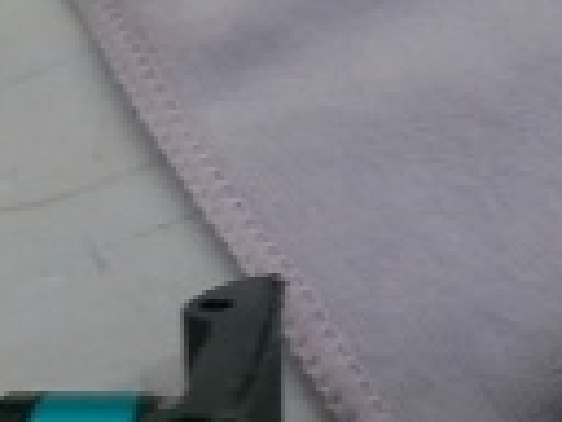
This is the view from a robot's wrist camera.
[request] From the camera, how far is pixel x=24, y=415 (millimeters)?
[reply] 81 millimeters
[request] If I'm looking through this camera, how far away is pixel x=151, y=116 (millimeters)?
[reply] 140 millimeters
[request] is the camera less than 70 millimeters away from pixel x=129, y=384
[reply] no
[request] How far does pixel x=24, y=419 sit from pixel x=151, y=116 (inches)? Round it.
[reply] 3 inches
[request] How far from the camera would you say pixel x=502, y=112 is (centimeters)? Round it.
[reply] 14 centimeters
